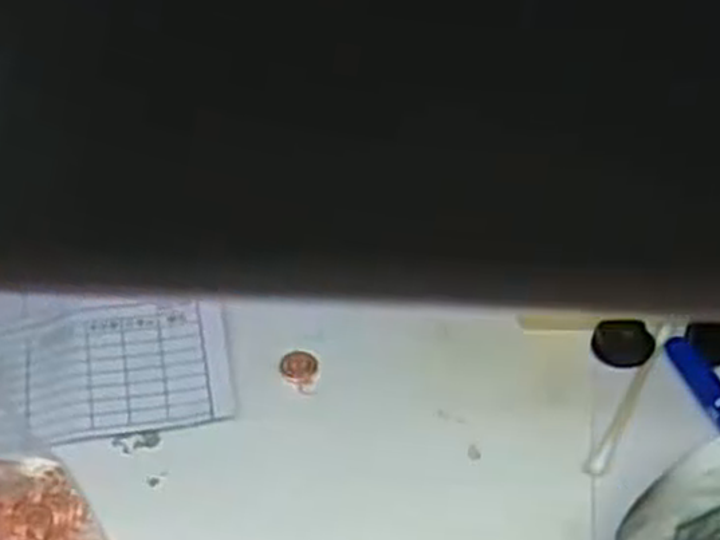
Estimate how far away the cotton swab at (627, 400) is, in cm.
32.7
